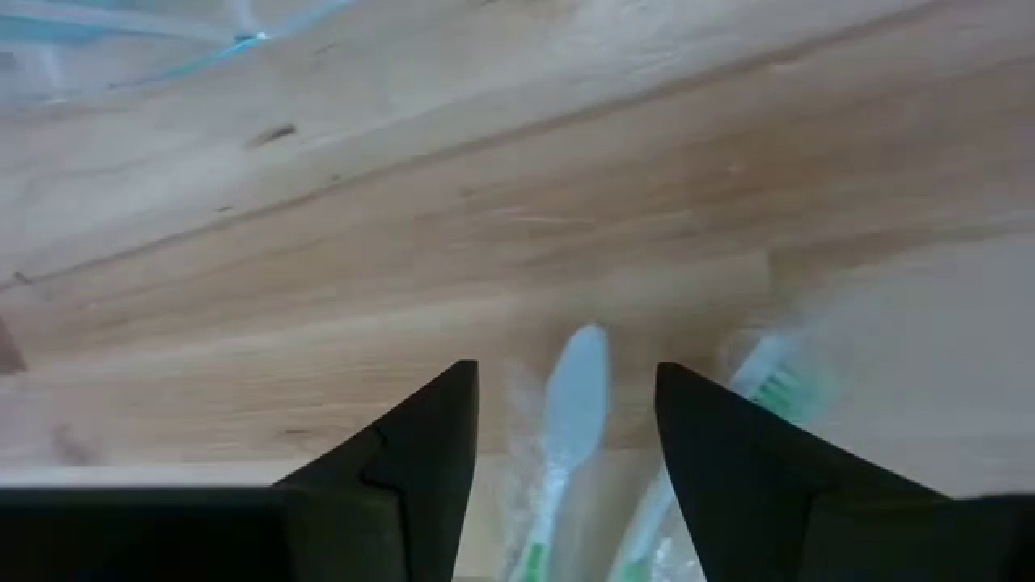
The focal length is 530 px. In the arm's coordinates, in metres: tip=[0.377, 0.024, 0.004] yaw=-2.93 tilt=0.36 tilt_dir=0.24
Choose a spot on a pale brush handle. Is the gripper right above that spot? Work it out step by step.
Pale brush handle: at (570, 403)
Spot straight below the gripper: (584, 352)
Offset right in the picture ≈ -0.003 m
Offset up in the picture ≈ -0.014 m
Picture right, in the arm's axes = (cos(yaw), sin(yaw)) = (cos(-2.93), sin(-2.93)) = (-0.978, -0.210)
Picture up, in the arm's axes = (-sin(yaw), cos(yaw)) = (0.210, -0.978)
Move = offset right × picture right + offset up × picture up = -0.003 × (-0.978, -0.210) + (-0.014) × (0.210, -0.978) = (0.000, 0.014) m
Target = tip + move = (0.377, 0.024) + (0.000, 0.014) = (0.377, 0.038) m
Length of the move = √(0.000² + 0.014²) = 0.014 m
Lined up (within 0.02 m)? 0.014 < 0.02, so yes
